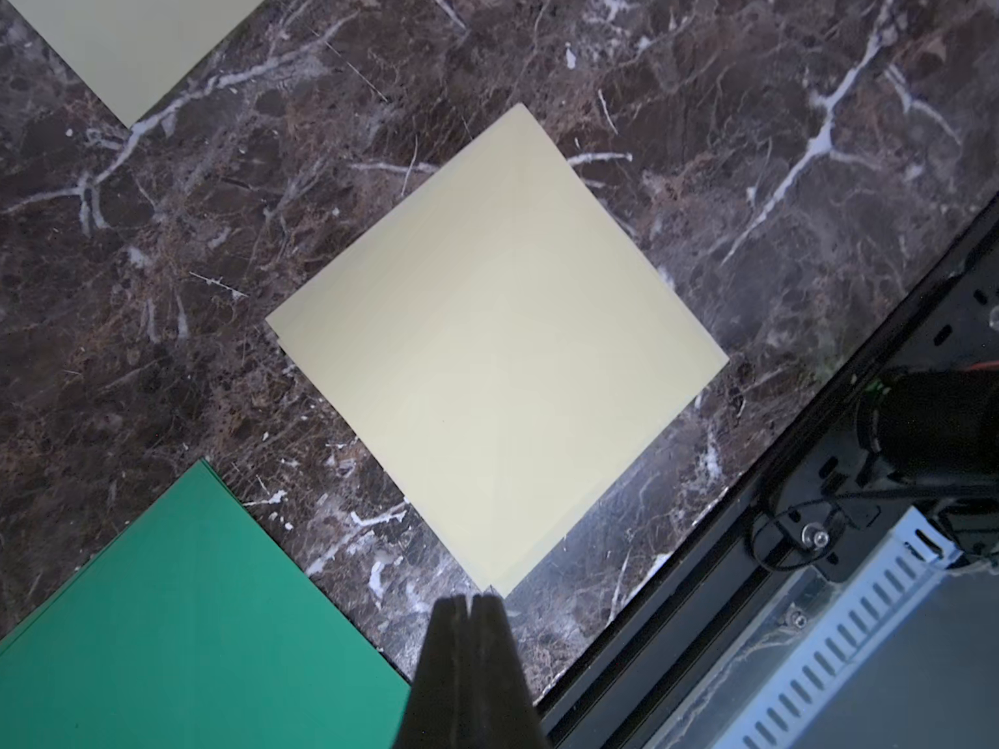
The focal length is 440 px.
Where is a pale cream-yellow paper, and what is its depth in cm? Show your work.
Position in the image: (494, 338)
Endpoints: (391, 212), (612, 481)
Span in the image = √((612 − 391)² + (481 − 212)²) = 348 px
Actual span ≈ 20.4 cm
Depth = focal length × actual span / span in the image = 440 × 20.4 / 348 = 25.8 cm
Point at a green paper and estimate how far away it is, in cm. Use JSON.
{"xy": [191, 652], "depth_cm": 24.8}
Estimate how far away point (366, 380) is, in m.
0.26
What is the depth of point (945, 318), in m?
0.28
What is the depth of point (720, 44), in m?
0.28
